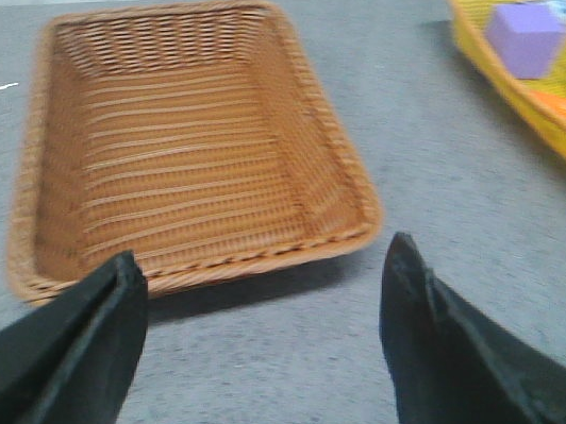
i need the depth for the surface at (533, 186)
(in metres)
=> I'd estimate 0.478 m.
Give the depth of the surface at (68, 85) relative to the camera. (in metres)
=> Roughly 0.484 m from the viewpoint.
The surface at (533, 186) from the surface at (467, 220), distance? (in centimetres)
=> Around 8.2 cm, point to point.
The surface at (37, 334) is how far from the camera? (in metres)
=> That's 0.079 m.
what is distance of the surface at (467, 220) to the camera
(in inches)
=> Around 17.6 in.
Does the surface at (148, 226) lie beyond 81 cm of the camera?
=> No.
